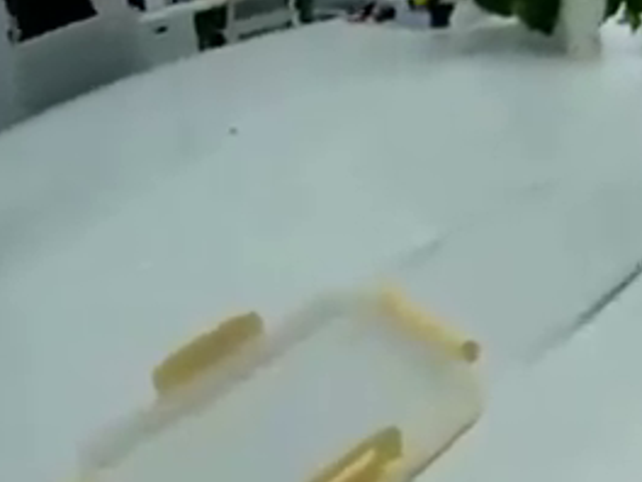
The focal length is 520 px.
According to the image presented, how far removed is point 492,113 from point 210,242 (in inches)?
12.99

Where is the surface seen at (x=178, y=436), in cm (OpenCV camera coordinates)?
(-6.9, 8.9, 22.3)

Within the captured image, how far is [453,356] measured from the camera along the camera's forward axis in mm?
238

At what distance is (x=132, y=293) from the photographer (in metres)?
0.33

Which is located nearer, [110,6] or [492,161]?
[492,161]

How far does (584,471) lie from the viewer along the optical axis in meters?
0.17

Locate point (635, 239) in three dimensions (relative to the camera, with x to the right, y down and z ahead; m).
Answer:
(0.207, -0.004, 0.297)

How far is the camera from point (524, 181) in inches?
15.02

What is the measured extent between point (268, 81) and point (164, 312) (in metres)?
0.52

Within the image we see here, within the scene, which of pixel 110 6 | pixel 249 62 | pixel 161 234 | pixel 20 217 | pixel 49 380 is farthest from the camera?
pixel 110 6

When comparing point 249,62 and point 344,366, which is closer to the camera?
point 344,366

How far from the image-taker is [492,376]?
0.23 meters

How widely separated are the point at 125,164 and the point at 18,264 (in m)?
0.18

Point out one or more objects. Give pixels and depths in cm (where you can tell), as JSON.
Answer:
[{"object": "white worktop", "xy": [358, 210], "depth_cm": 37.4}, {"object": "clear plastic food container", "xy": [280, 458]}]

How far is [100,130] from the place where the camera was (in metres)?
0.69

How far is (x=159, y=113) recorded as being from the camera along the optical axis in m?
0.70

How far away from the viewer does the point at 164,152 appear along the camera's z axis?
0.55 metres

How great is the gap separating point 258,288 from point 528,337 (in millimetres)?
159
